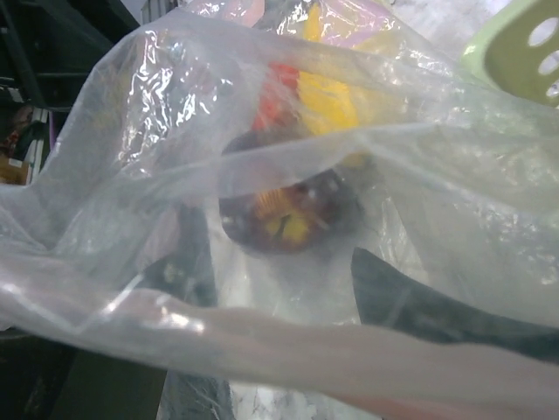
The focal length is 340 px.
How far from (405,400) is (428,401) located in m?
0.01

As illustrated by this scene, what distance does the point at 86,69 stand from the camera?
217mm

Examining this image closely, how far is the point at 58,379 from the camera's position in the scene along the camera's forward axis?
0.209 feet

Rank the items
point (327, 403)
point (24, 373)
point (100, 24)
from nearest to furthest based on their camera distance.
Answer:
point (24, 373), point (327, 403), point (100, 24)

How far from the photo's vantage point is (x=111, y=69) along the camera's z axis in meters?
0.21

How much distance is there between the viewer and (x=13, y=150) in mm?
2106

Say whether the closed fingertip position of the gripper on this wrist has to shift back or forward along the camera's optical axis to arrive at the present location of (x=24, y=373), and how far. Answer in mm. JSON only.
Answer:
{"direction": "back", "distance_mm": 93}

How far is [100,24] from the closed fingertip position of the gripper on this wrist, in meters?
0.20

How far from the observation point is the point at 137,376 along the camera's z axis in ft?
0.32

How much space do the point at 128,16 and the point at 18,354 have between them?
0.827 ft

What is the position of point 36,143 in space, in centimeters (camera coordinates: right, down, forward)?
(-155.5, -42.9, 214.5)

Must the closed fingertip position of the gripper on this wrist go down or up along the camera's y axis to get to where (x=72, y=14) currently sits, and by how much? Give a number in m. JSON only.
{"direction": "up", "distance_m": 0.135}

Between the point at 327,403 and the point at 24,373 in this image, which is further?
the point at 327,403

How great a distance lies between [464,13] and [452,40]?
0.054ft

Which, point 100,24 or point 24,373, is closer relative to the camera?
point 24,373

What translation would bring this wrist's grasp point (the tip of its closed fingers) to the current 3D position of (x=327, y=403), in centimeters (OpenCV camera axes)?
(3.2, 9.2, 4.9)

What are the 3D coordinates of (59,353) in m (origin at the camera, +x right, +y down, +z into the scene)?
(-0.042, 0.027, 0.064)

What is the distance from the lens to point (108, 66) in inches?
8.27

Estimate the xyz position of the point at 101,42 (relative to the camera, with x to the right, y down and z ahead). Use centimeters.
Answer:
(-11.2, -10.5, 21.1)

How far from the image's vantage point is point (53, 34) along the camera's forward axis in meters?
0.20

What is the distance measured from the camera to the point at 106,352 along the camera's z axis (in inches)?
3.19

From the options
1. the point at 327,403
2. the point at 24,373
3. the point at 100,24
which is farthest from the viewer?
the point at 100,24

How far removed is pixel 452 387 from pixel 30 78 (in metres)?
0.27

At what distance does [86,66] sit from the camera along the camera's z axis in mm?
216

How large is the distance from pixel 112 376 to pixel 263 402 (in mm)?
174
